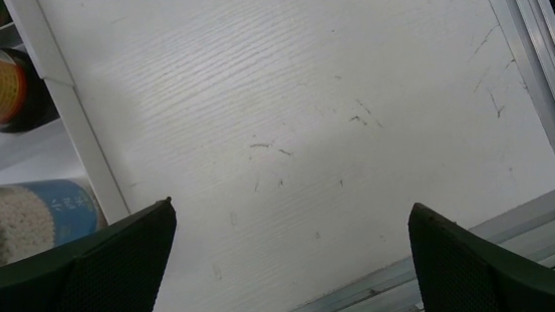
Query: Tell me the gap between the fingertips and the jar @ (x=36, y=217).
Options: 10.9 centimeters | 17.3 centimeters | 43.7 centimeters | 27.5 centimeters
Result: 17.3 centimeters
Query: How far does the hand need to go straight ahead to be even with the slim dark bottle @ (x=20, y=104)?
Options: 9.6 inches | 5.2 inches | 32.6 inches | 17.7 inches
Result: 5.2 inches
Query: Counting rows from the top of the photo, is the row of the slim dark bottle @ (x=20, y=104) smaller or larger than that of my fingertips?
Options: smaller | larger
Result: smaller
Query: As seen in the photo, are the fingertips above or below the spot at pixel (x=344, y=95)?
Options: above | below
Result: below
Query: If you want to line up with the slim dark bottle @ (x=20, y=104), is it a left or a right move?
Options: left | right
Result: left
